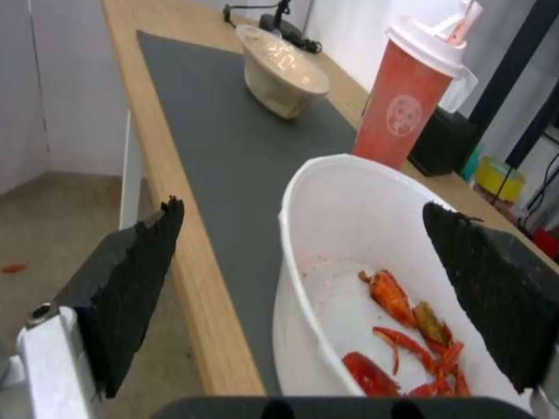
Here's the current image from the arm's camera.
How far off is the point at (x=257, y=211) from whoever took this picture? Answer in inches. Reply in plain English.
14.5 inches, roughly.

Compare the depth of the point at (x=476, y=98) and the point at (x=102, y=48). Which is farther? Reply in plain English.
The point at (x=102, y=48).

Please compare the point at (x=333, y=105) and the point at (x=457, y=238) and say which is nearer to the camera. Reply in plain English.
The point at (x=457, y=238) is in front.

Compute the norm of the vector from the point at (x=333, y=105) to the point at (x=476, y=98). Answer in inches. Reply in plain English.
About 18.3 inches.

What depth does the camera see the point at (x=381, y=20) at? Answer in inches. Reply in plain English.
It's about 32.5 inches away.

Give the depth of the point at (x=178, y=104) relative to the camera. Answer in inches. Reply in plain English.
The point at (x=178, y=104) sits about 18.7 inches away.

